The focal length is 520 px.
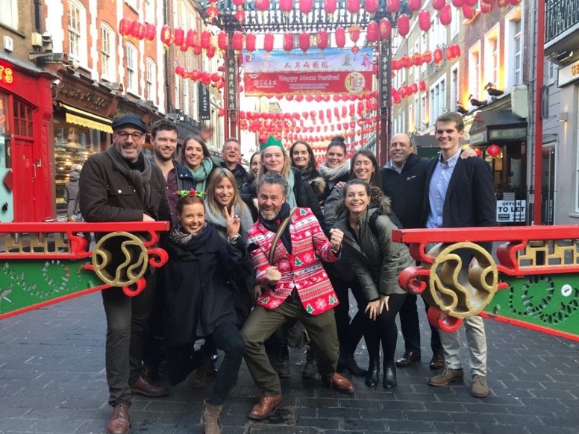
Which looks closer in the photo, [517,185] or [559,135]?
[559,135]

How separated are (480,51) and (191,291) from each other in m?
18.8

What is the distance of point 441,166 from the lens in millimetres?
4069

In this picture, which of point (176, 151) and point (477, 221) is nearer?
point (477, 221)

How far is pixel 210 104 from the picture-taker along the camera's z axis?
29721 mm

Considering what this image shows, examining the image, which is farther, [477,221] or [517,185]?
[517,185]

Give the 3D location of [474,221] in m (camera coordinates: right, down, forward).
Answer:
(1.38, 0.03, 3.87)

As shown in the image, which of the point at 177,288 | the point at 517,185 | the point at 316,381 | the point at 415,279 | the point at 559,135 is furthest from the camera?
the point at 517,185

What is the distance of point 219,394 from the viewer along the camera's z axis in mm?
3068

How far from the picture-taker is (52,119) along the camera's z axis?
1366 centimetres

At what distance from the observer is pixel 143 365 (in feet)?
13.2

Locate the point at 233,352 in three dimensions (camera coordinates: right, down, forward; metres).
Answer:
(-0.33, 0.82, 3.11)

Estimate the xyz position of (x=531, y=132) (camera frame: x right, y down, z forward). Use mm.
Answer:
(6742, -2354, 14469)

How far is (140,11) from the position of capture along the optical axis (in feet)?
65.0

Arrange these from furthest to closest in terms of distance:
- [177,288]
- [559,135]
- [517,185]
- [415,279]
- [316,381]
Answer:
[517,185]
[559,135]
[316,381]
[177,288]
[415,279]

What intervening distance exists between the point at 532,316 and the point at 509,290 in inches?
7.8

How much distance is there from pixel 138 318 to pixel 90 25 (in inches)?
564

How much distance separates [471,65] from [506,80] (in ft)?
11.8

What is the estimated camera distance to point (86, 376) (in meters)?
4.14

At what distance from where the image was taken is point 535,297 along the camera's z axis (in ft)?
9.20

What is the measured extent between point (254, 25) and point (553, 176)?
9546mm

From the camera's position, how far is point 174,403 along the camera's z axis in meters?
3.67

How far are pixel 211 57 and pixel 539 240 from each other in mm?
12945
